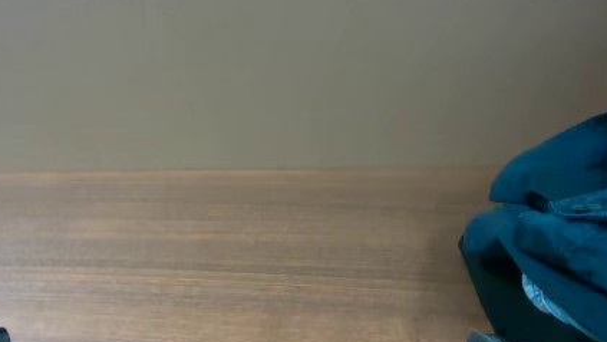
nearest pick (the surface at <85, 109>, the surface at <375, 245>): surface at <375, 245>
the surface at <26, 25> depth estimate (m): 0.552
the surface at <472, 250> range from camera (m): 0.386
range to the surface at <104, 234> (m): 0.486
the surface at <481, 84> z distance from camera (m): 0.580
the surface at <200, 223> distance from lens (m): 0.506
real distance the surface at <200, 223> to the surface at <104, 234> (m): 0.106
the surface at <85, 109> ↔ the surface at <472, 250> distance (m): 0.502
